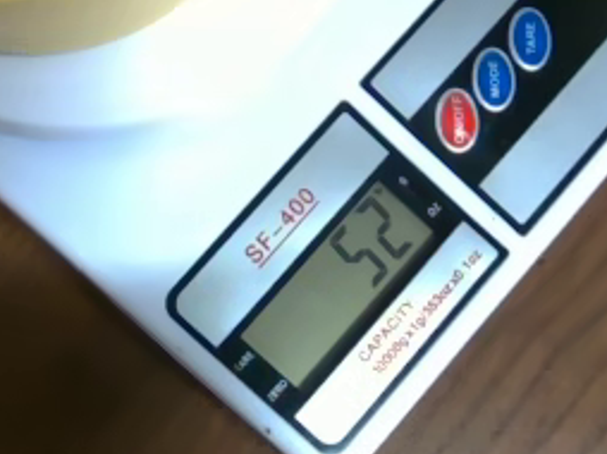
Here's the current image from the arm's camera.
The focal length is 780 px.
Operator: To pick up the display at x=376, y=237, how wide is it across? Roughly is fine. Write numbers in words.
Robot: two centimetres
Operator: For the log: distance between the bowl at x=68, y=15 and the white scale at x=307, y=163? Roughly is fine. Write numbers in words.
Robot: seven centimetres
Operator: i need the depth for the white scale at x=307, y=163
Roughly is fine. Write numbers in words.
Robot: nineteen centimetres
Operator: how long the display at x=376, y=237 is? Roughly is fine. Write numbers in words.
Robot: five centimetres
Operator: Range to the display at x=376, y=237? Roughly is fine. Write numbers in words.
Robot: nineteen centimetres
